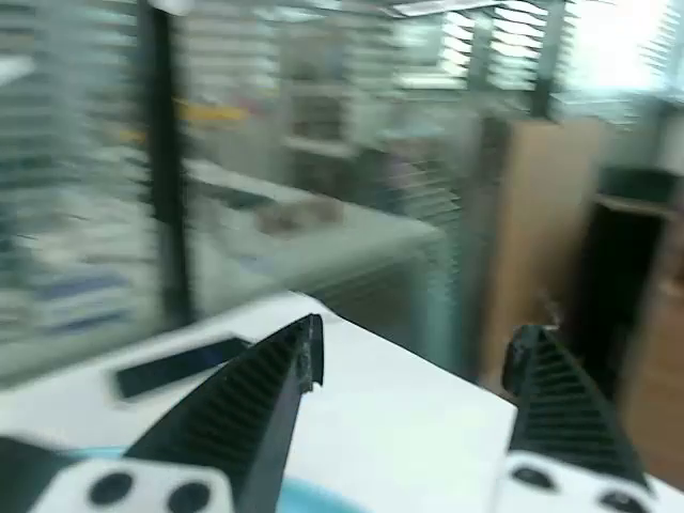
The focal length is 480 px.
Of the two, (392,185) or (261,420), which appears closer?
(261,420)

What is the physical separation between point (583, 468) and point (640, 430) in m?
1.42

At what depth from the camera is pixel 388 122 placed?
3.122 feet

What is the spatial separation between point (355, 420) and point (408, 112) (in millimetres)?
668

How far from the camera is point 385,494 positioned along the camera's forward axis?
0.43 m

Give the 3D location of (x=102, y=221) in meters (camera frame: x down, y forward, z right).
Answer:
(-0.048, 0.666, -0.344)

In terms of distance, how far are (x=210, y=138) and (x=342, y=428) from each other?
1.515ft

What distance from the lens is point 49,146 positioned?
604 millimetres

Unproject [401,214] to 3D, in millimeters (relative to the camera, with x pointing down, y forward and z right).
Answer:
(-92, 1045, 108)

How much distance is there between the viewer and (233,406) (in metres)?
0.10

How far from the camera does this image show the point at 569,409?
0.300 feet

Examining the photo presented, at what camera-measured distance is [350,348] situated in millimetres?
652

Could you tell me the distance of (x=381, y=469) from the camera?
17.88 inches

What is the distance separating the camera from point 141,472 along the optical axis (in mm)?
75

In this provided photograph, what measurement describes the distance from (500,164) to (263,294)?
719 millimetres

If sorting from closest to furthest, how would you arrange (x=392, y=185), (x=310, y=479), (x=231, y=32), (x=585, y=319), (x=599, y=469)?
(x=599, y=469), (x=310, y=479), (x=231, y=32), (x=392, y=185), (x=585, y=319)

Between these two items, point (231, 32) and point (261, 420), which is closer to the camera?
point (261, 420)

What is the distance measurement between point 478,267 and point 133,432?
97.9 cm

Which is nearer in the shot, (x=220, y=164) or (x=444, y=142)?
(x=220, y=164)

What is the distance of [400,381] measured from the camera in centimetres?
58.6

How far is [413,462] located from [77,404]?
1.224ft

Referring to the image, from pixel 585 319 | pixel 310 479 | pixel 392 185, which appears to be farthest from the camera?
pixel 585 319

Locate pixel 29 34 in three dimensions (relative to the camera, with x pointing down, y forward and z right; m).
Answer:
(-0.259, 0.559, -0.376)
